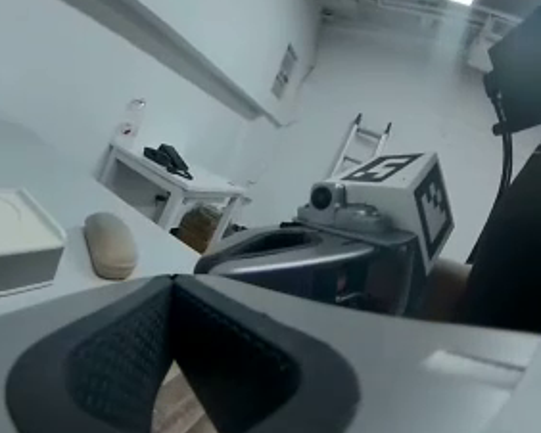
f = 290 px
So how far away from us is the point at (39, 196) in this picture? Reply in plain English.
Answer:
In this image, the depth of the point at (39, 196) is roughly 0.49 metres.
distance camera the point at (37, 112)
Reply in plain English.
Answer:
The camera depth at the point at (37, 112) is 0.90 metres.
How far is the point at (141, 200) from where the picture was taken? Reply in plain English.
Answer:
The distance from the camera to the point at (141, 200) is 1.88 metres.
